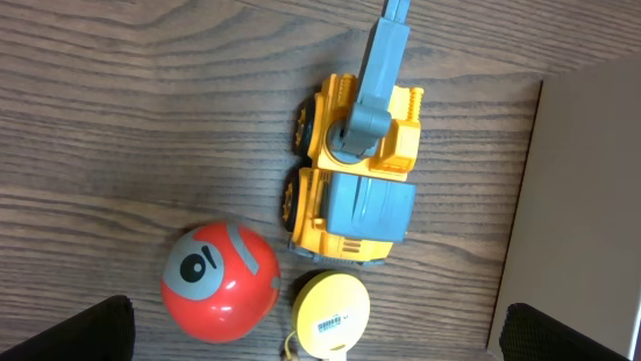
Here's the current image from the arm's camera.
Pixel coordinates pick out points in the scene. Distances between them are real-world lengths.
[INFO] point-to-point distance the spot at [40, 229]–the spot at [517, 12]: 0.32 metres.
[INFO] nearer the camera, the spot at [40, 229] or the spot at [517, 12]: The spot at [40, 229].
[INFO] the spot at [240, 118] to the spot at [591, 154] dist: 0.20 metres.
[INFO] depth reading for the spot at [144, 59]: 0.21 metres.
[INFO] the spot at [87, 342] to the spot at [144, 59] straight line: 0.18 metres.
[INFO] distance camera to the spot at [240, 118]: 0.22 metres.
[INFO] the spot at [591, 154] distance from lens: 0.20 metres.
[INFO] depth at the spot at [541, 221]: 0.23 metres.
